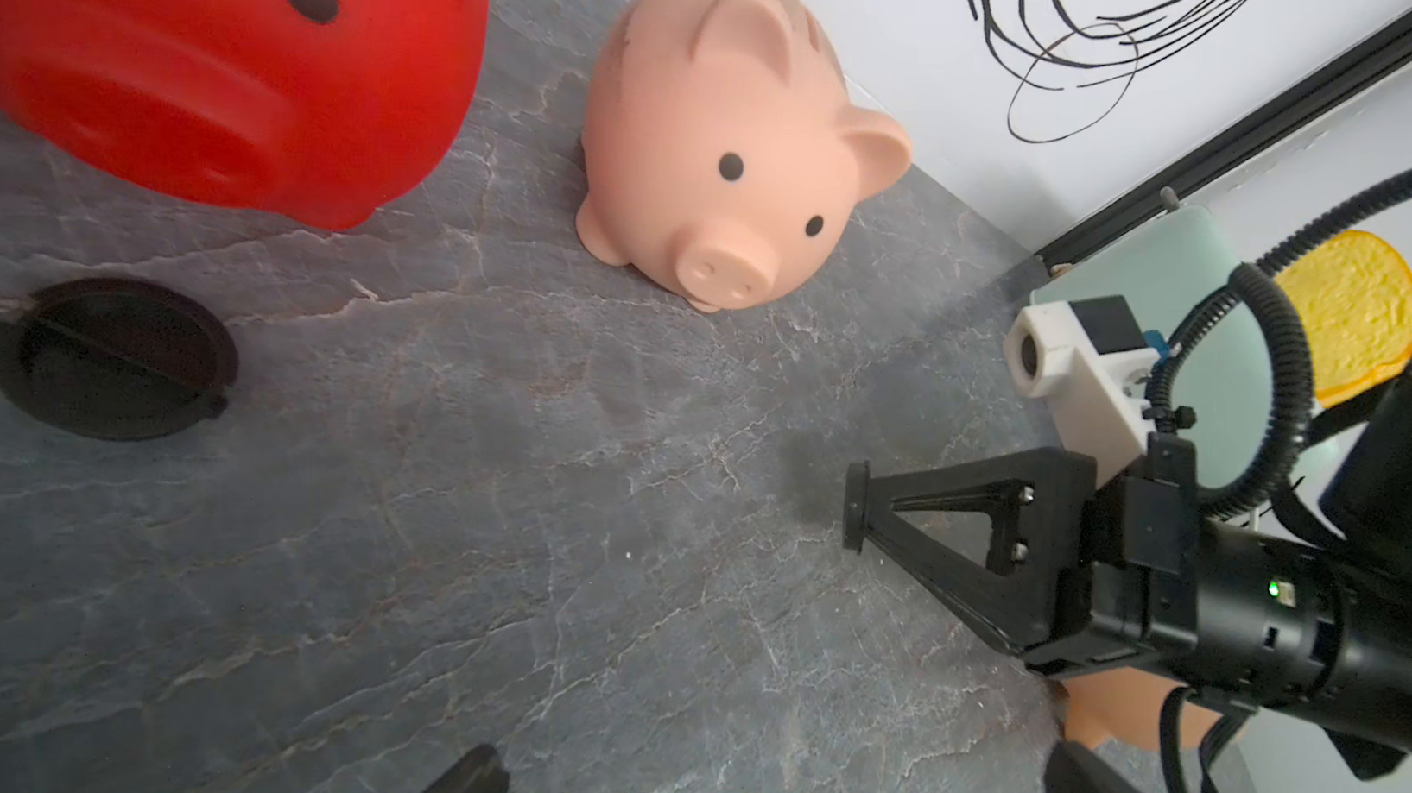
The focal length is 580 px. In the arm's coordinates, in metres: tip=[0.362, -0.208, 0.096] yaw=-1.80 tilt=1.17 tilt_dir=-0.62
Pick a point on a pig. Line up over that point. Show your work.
Pig: at (241, 53)
Where the gripper would land: (544, 776)
Offset right in the image ≈ -0.106 m
Offset up in the image ≈ 0.101 m
Image right, in the arm's axes = (cos(yaw), sin(yaw)) = (cos(-1.80), sin(-1.80)) = (-0.227, -0.974)
Image up, in the arm's axes = (-sin(yaw), cos(yaw)) = (0.974, -0.227)
Move = offset right × image right + offset up × image up = -0.106 × (-0.227, -0.974) + 0.101 × (0.974, -0.227) = (0.122, 0.080) m
New position = tip + move = (0.362, -0.208) + (0.122, 0.080) = (0.484, -0.128) m
Distance to move = √(0.122² + 0.080²) = 0.146 m
Lined up to begin with (within 0.02 m)? 0.146 ≥ 0.02, so no
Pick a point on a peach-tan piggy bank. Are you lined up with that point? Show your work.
Peach-tan piggy bank: at (737, 157)
Where the gripper would land: (544, 776)
Offset right in the image ≈ -0.005 m, ignoring height (the point only appears right of the landing spot because of the viewpoint)
Offset up in the image ≈ 0.154 m
Image right, in the arm's axes = (cos(yaw), sin(yaw)) = (cos(-1.80), sin(-1.80)) = (-0.227, -0.974)
Image up, in the arm's axes = (-sin(yaw), cos(yaw)) = (0.974, -0.227)
Move = offset right × image right + offset up × image up = -0.005 × (-0.227, -0.974) + 0.154 × (0.974, -0.227) = (0.151, -0.030) m
New position = tip + move = (0.362, -0.208) + (0.151, -0.030) = (0.513, -0.238) m
Distance to move = √(0.151² + (-0.030)²) = 0.154 m
Lined up (within 0.02 m)? 0.154 ≥ 0.02, so no
